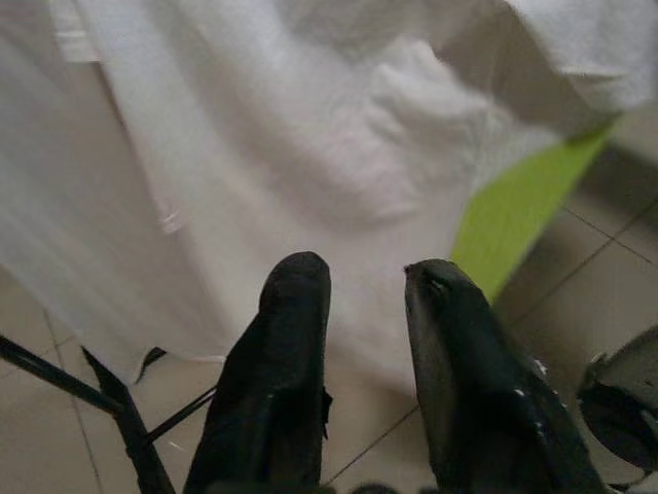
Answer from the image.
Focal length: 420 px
**Depth of the surface at 141,464 from the viewer in millimetres?**
735 millimeters or so.

**From the viewpoint of this shot, is the surface at 449,300 under 110 millimeters away?**
yes

**Estimate depth: the surface at 53,332. (Unit: millimetres)**
Around 906 millimeters.

**Is the surface at 59,350 or is the surface at 34,250 the farther one from the camera?**
The surface at 59,350, I'd say.

**How far is the surface at 626,255 from me, looking through this camera in millimetres?**
I'd say 899 millimeters.

**How much distance separates the camera from the surface at 378,439 in millimetres?**
723 millimeters, roughly.

**how far between the surface at 34,250 and the surface at 141,464
(Unit: millimetres)**
The distance is about 437 millimeters.

